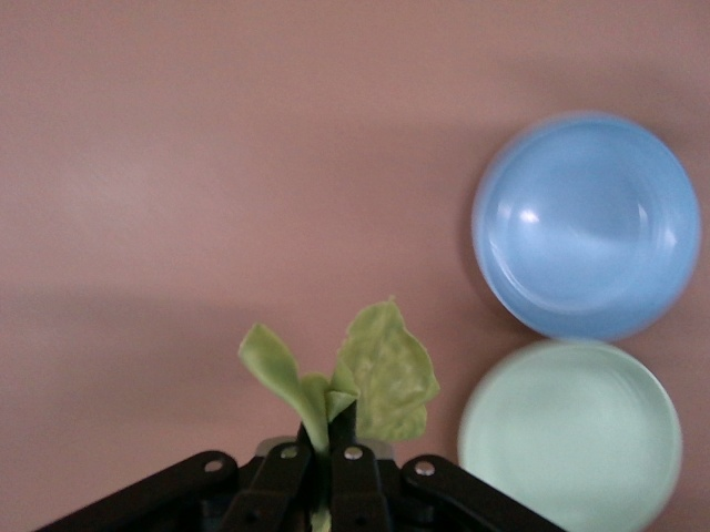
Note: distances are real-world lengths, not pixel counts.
How far does the point at column 498, row 238 sit from the point at column 47, row 236? Tell me briefly.
The distance is about 0.419 m.

For this image, is the point at column 418, row 257 less than 0.3 m away from the camera? (Y/N)
N.

Where along the depth axis is the point at column 369, row 40, counting from the camera? Tell me briefly.
Roughly 0.392 m.

